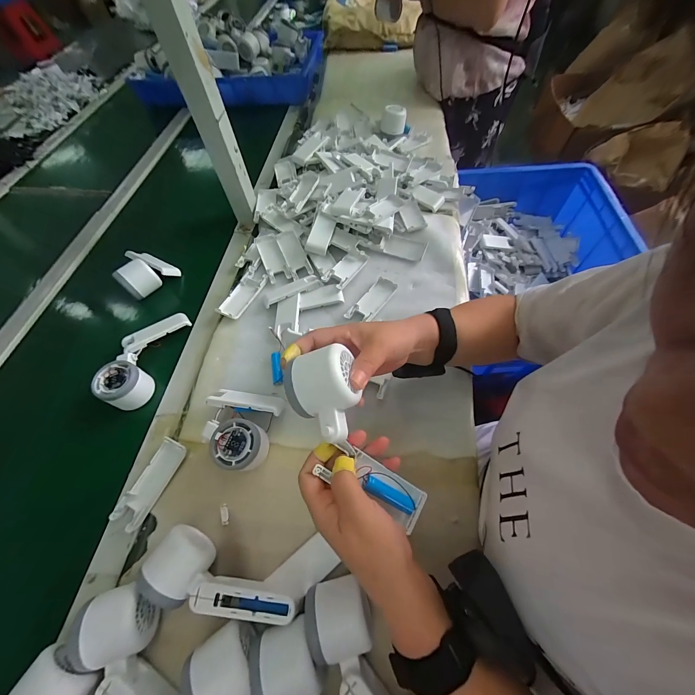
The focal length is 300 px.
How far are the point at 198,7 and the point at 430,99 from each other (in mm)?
1163

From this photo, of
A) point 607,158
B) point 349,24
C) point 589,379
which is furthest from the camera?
point 607,158

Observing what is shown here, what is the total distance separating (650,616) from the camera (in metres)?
0.157

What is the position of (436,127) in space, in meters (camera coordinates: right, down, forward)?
(0.230, -0.571, 0.786)

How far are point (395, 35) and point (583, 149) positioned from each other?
928mm

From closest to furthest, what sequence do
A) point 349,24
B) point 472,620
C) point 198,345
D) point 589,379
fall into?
point 472,620, point 589,379, point 198,345, point 349,24

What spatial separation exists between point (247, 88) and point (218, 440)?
3.061ft

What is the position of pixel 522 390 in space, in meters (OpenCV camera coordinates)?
(0.172, 0.042, 0.298)

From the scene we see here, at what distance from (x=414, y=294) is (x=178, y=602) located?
0.491 meters

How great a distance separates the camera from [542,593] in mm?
207

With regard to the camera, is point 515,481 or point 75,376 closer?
point 515,481

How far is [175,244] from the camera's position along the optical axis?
28.13 inches

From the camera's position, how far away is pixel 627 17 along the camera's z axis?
140.6 centimetres

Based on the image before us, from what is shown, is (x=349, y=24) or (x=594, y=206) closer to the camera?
(x=594, y=206)

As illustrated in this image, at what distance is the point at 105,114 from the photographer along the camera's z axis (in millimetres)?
867

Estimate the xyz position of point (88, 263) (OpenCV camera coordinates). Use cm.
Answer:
(-51.5, -16.7, 60.3)

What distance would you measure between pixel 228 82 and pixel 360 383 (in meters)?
0.967

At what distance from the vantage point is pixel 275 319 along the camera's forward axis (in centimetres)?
49.4

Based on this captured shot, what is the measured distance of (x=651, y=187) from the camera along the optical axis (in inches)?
44.91

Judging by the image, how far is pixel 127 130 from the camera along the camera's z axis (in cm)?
90.3

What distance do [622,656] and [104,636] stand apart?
0.415m

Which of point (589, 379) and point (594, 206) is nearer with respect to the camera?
point (589, 379)

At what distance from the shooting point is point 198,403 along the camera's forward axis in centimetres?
43.3
